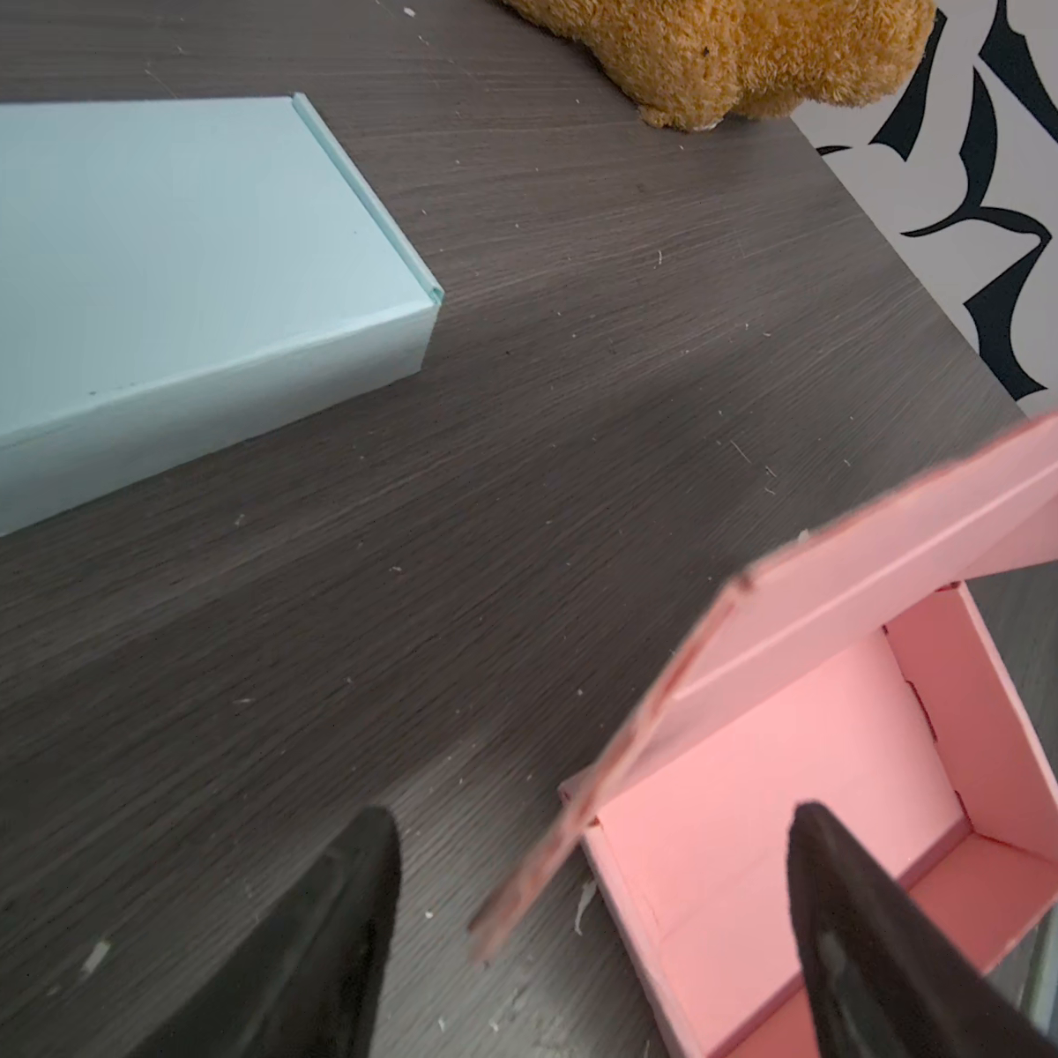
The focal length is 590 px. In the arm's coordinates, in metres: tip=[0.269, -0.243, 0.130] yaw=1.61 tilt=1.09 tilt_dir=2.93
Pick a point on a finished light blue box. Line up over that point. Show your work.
Finished light blue box: pixel (99, 284)
Going straight down, the gripper lands at: (417, 876)
Offset right in the picture ≈ -0.123 m
Offset up in the picture ≈ 0.136 m
Picture right, in the arm's axes = (cos(yaw), sin(yaw)) = (cos(1.61), sin(1.61)) = (-0.039, 0.999)
Picture up, in the arm's axes = (-sin(yaw), cos(yaw)) = (-0.999, -0.039)
Move = offset right · picture right + offset up · picture up = -0.123 · (-0.039, 0.999) + 0.136 · (-0.999, -0.039) = (-0.131, -0.128) m
New position = tip + move = (0.269, -0.243) + (-0.131, -0.128) = (0.138, -0.371) m
Length of the move = √((-0.131)² + (-0.128)²) = 0.183 m
Lined up before the move (within 0.02 m)? 0.183 ≥ 0.02, so no
